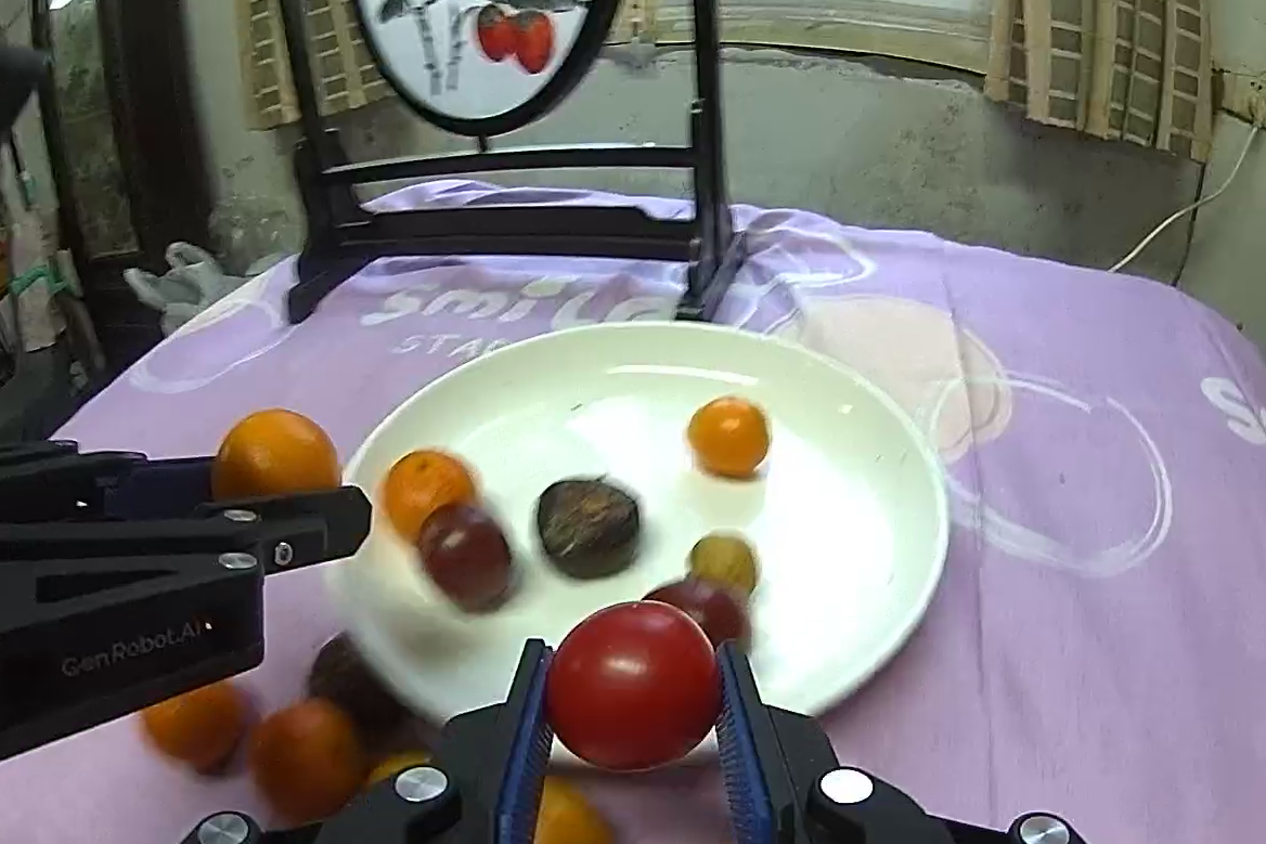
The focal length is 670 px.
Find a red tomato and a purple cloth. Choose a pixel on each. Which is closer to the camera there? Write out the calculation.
Red tomato: pixel (634, 693), depth: about 10.2 cm
Purple cloth: pixel (1159, 650), depth: about 20.5 cm
Compare the depths: 10.2 < 20.5
Closer: red tomato
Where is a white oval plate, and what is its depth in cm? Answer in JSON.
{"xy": [845, 518], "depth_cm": 27.9}
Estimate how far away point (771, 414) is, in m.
0.331
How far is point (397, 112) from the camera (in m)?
1.069
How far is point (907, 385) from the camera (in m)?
0.341
